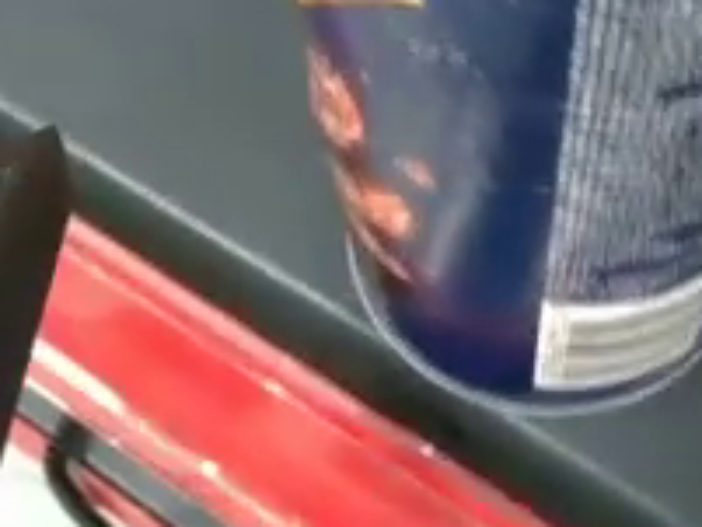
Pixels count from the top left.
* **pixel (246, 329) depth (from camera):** 19cm
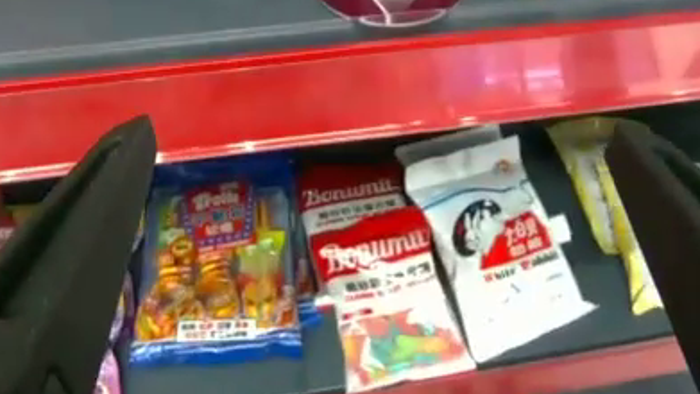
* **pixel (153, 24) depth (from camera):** 24cm
